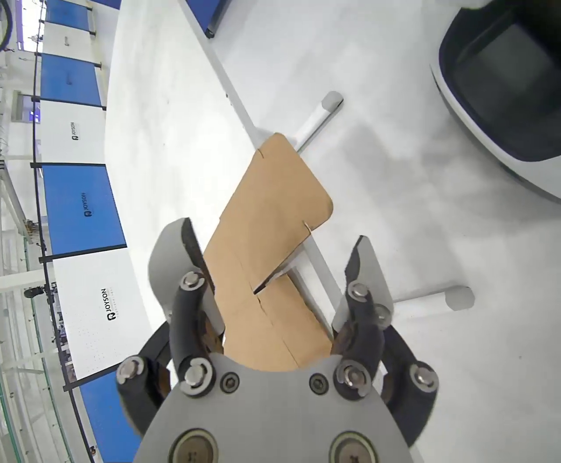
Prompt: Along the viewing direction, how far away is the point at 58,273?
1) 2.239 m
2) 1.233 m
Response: 1

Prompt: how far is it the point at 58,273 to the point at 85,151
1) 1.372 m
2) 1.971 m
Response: 2

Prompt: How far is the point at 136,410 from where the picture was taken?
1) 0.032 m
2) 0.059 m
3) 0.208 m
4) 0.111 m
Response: 2

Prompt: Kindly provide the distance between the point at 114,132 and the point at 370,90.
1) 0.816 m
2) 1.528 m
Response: 1

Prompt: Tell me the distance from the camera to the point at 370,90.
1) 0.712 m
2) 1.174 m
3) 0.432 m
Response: 1

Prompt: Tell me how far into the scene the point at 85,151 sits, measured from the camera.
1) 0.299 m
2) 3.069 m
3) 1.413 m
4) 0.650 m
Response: 2

